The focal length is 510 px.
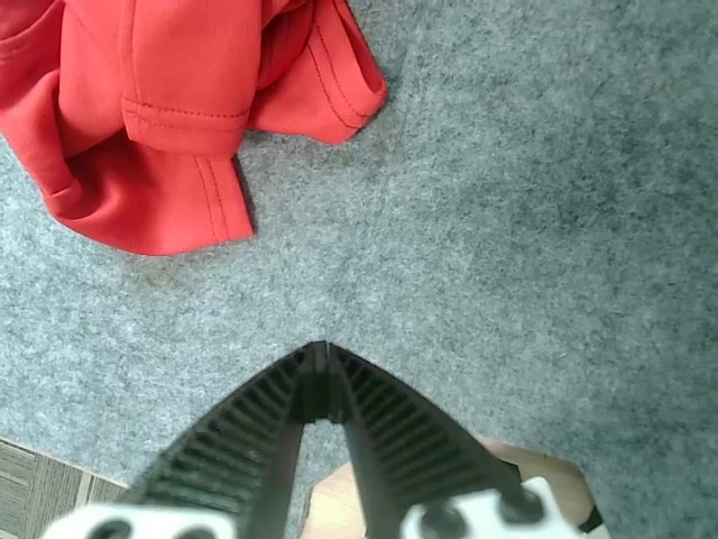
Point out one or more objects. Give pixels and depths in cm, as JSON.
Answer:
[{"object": "red shirt", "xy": [169, 112], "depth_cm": 19.5}]

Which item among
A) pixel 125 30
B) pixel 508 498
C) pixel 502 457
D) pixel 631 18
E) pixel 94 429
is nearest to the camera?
pixel 508 498

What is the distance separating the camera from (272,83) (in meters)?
0.217

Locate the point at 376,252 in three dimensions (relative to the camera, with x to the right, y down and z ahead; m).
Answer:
(0.009, -0.008, 0.232)

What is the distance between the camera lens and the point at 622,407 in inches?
8.68

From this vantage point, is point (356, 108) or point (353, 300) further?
point (353, 300)

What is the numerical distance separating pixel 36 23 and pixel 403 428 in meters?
0.211

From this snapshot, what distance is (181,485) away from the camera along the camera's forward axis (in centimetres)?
8.4

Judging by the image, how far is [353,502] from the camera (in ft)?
0.831

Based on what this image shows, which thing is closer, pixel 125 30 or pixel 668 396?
pixel 125 30

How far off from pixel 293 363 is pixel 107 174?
0.160m

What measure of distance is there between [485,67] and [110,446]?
10.36 inches

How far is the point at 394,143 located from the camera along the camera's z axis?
225 mm

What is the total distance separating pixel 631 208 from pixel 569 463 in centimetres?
11.4

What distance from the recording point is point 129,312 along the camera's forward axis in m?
0.258

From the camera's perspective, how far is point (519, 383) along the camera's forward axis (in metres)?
0.226

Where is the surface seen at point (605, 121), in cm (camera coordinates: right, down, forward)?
(10.3, -6.2, 21.1)

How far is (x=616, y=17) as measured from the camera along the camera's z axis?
0.671 ft
